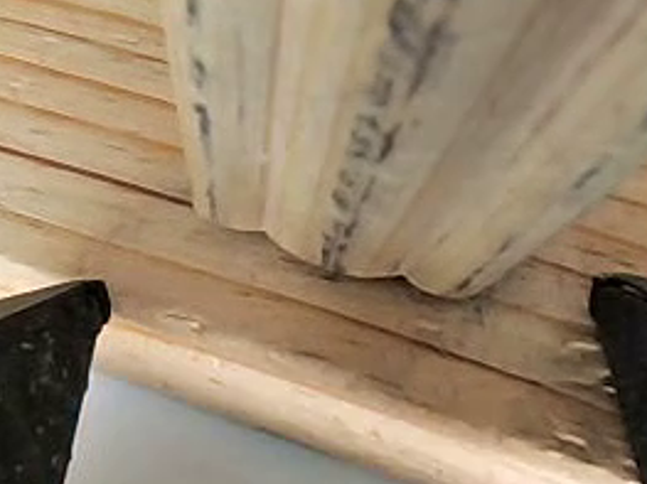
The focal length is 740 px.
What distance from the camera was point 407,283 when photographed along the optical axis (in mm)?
98

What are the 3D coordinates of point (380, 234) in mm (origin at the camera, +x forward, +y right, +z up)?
(85, 7, 1)

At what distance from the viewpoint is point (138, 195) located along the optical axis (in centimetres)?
10.5

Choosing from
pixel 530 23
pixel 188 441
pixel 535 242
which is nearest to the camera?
pixel 530 23

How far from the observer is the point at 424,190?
7.8cm

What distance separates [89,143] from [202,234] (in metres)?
0.023

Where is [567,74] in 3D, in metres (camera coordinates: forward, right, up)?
(0.062, 0.020, 0.014)

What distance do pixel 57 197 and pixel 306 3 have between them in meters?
0.057

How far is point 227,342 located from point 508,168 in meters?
0.043

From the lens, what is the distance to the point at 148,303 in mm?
97

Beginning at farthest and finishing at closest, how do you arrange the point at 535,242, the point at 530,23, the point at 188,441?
the point at 188,441, the point at 535,242, the point at 530,23

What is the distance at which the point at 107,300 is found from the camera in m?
0.096

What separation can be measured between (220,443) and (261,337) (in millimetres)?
27

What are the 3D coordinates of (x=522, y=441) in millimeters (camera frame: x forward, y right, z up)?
(89, 24, -24)

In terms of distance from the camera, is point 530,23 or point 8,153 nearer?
point 530,23

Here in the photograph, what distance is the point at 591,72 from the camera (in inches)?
2.41

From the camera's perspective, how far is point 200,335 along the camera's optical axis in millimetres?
97

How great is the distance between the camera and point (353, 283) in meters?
0.098

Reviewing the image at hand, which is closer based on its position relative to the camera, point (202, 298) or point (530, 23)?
point (530, 23)

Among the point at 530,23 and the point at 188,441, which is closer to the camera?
the point at 530,23

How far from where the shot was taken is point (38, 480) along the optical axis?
0.079 metres
